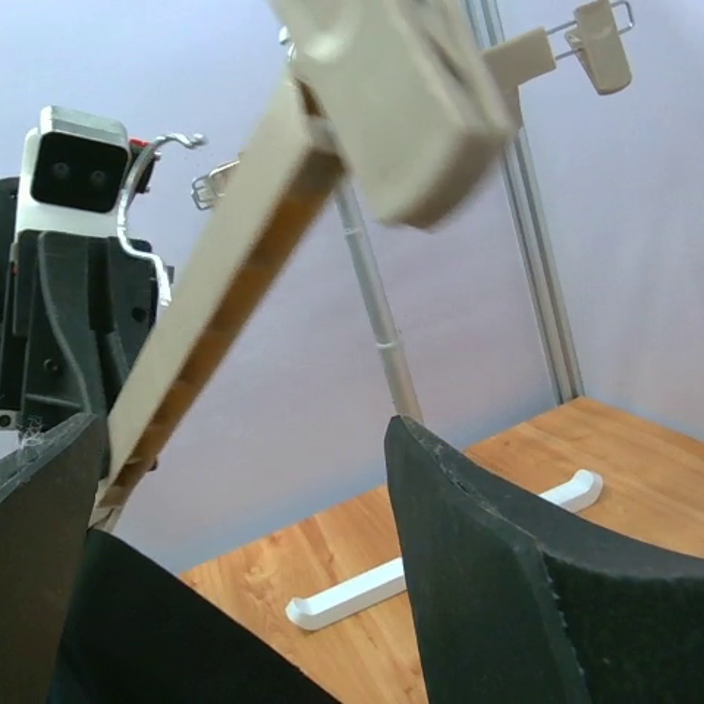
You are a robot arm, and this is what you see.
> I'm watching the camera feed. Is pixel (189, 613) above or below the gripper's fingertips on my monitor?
below
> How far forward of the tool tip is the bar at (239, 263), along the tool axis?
2 centimeters
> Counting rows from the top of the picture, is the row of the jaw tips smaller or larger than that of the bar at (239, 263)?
larger
